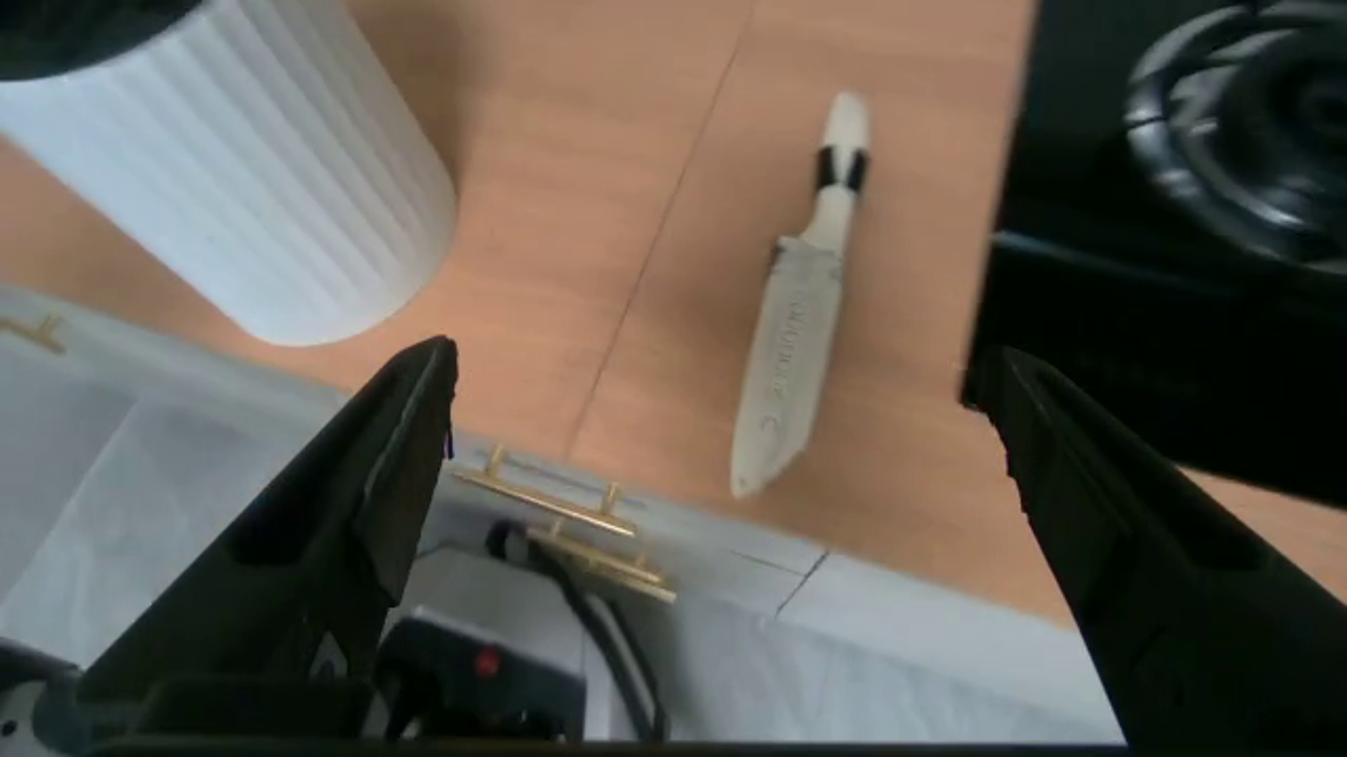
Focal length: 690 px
To pick up the cream-coloured knife, how wide is it across? I need it in cm. Digits only.
Answer:
4.3
I need the actual distance from the white ribbed cylindrical knife holder to the cream-coloured knife, not the on-screen one. I need it in cm. Digits only.
Answer:
28.4
Compare the depth of the white ribbed cylindrical knife holder and the cream-coloured knife; which is closer to the camera?
Answer:
white ribbed cylindrical knife holder
